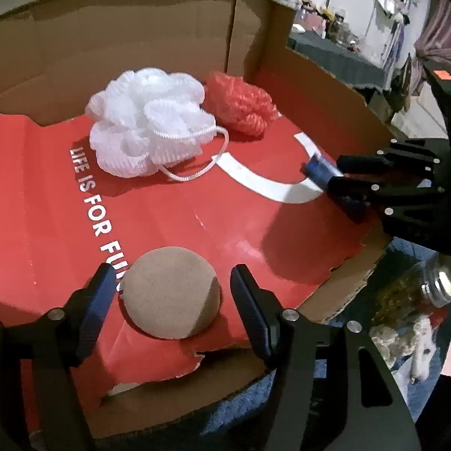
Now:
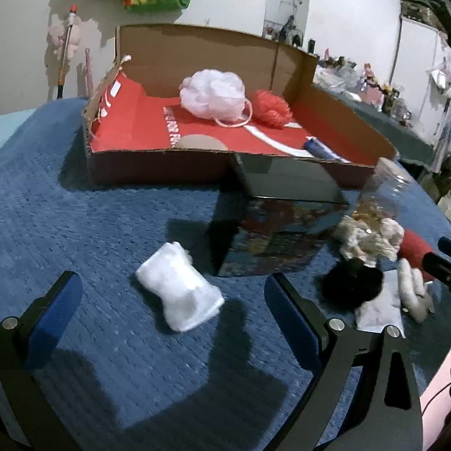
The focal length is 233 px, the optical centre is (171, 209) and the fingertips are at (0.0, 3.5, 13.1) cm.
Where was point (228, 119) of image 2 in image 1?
[186, 162]
